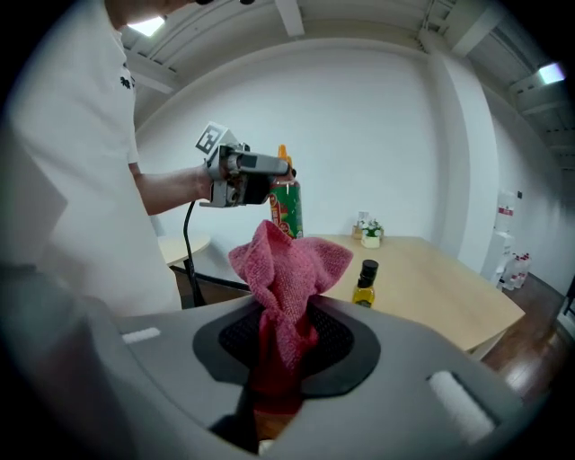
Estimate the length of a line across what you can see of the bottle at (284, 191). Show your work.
Physical span ≈ 5.0 cm
Edge pixels: (271, 192), (300, 191)
Apparent span = √((300 − 271)² + (192 − 191)²) = 29 px
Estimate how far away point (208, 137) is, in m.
0.199
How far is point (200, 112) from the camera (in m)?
1.105
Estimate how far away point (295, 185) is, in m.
0.219
